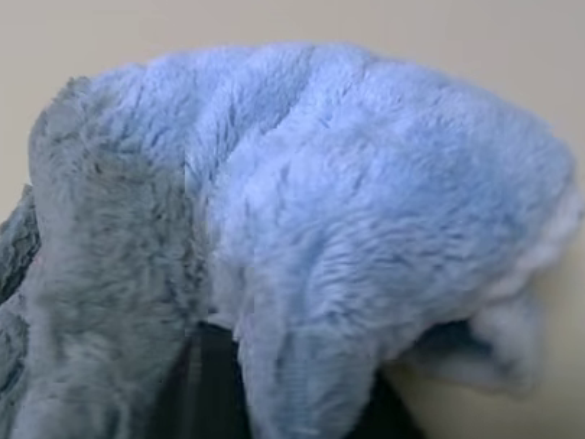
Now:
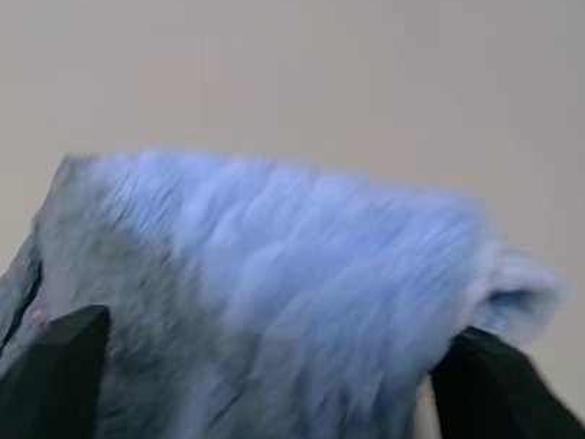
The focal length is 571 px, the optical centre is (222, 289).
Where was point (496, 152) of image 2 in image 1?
out of view
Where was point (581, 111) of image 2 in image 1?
out of view
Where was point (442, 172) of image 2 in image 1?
out of view
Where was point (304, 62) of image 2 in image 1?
out of view
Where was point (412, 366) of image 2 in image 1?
moved
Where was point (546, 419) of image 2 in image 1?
on the gripper
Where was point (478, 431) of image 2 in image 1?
on the gripper
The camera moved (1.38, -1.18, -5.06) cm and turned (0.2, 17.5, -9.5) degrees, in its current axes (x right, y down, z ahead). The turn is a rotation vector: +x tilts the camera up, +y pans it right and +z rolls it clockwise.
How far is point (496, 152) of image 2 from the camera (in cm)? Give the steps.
Match in image 1: out of view, so can't triangulate
Depth ~ 24.6 cm
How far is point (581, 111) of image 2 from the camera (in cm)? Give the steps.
Match in image 1: out of view, so can't triangulate
Depth ~ 27.3 cm
